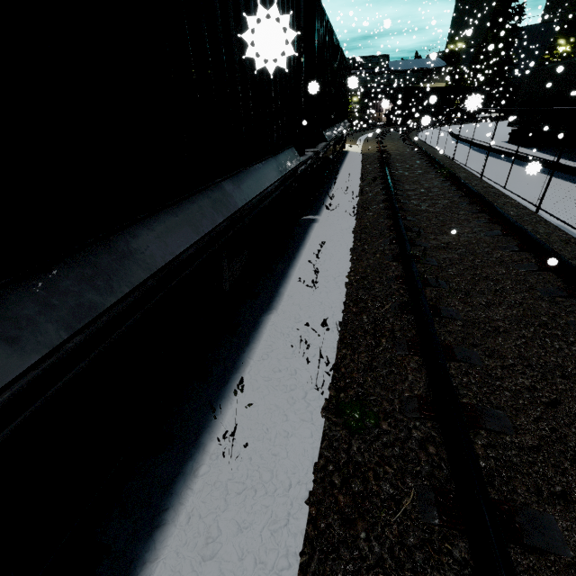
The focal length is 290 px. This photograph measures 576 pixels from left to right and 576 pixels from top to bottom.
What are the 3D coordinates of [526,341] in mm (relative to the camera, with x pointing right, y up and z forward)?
(2538, -571, 3070)

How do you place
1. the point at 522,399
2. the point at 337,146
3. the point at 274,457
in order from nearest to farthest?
the point at 274,457 → the point at 522,399 → the point at 337,146

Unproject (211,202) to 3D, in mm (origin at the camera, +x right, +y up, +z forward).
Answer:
(-591, 668, 2238)

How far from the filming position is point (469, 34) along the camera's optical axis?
5.10 meters

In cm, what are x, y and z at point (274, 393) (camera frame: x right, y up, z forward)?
(-13, -97, 264)

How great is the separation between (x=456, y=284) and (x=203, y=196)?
364cm

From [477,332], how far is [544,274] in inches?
79.6

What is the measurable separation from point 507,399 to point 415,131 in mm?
34076

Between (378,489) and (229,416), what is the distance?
48.5 inches

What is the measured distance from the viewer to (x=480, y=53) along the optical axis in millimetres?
47750

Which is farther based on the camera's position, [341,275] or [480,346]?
[341,275]

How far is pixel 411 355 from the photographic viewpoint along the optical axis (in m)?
2.93

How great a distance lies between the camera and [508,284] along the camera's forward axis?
4.04m

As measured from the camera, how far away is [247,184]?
2832 millimetres

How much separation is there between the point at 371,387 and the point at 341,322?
1043 millimetres

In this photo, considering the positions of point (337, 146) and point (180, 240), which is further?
point (337, 146)

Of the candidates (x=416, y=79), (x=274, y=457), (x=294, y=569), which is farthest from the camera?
(x=416, y=79)

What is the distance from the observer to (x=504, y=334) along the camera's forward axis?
10.4ft

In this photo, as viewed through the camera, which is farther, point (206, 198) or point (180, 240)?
point (206, 198)

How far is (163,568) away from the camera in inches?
63.3

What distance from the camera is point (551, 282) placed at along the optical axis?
403 centimetres

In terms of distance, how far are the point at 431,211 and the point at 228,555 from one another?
7.31 metres

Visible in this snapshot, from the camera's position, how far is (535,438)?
7.16 ft
